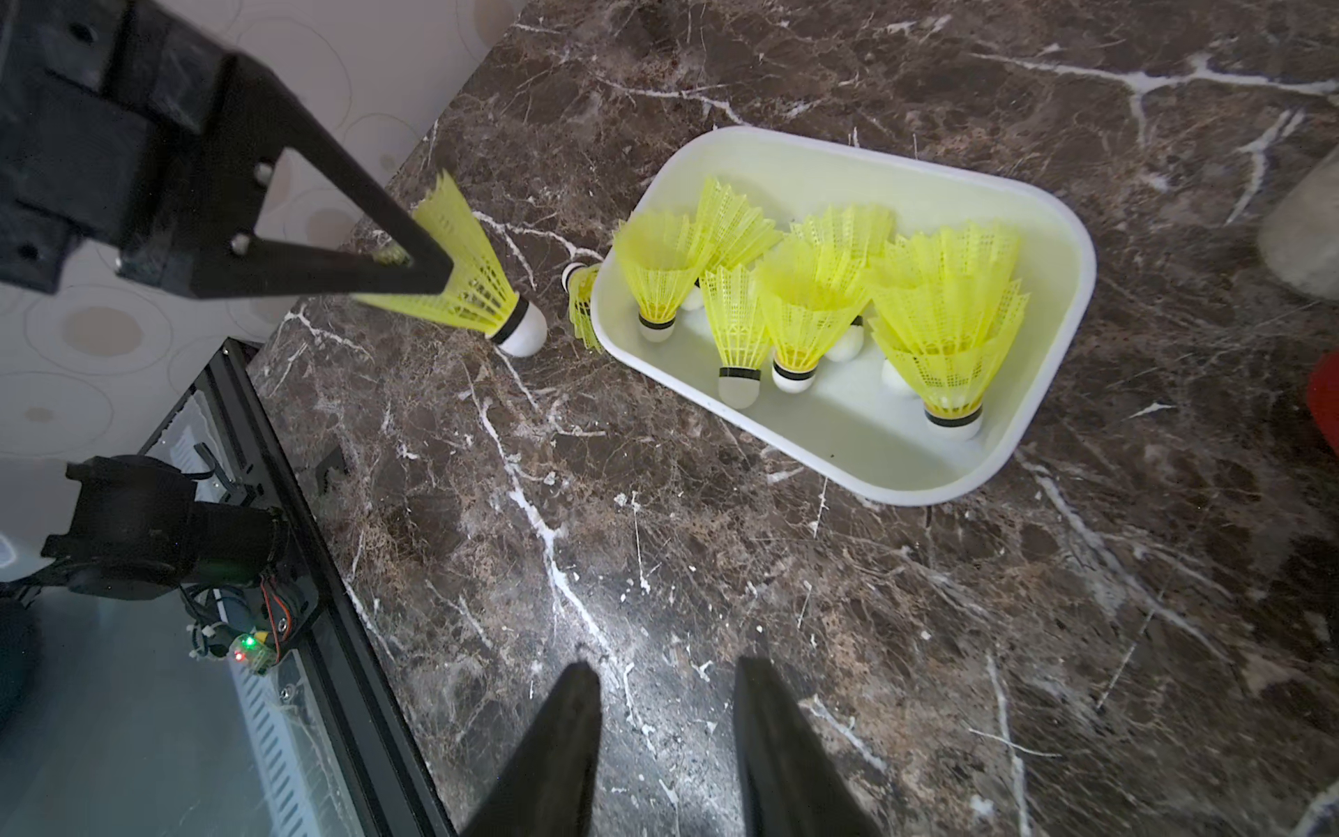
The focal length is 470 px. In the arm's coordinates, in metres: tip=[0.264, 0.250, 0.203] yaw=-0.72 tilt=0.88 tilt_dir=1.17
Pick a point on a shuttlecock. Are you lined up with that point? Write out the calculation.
Shuttlecock: pixel (727, 283)
Spot straight below the gripper: (789, 635)
Gap right in the image ≈ -0.014 m
Gap up in the image ≈ 0.183 m
Image right, in the arm's axes = (cos(yaw), sin(yaw)) = (cos(-0.72), sin(-0.72)) = (0.752, -0.659)
Image up, in the arm's axes = (-sin(yaw), cos(yaw)) = (0.659, 0.752)
Move = gap right × image right + gap up × image up = -0.014 × (0.752, -0.659) + 0.183 × (0.659, 0.752) = (0.110, 0.147) m
Target = tip + move = (0.264, 0.250) + (0.110, 0.147) = (0.374, 0.397) m
Length of the move = √(0.110² + 0.147²) = 0.184 m
Lined up (within 0.02 m)? 0.184 ≥ 0.02, so no
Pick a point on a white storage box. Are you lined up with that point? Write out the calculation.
White storage box: pixel (848, 428)
Spot straight below the gripper: (789, 635)
Gap right in the image ≈ 0.044 m
Gap up in the image ≈ 0.109 m
Image right, in the arm's axes = (cos(yaw), sin(yaw)) = (cos(-0.72), sin(-0.72)) = (0.752, -0.659)
Image up, in the arm's axes = (-sin(yaw), cos(yaw)) = (0.659, 0.752)
Move = gap right × image right + gap up × image up = 0.044 × (0.752, -0.659) + 0.109 × (0.659, 0.752) = (0.105, 0.053) m
Target = tip + move = (0.264, 0.250) + (0.105, 0.053) = (0.369, 0.303) m
Length of the move = √(0.105² + 0.053²) = 0.118 m
Lined up (within 0.02 m)? 0.118 ≥ 0.02, so no
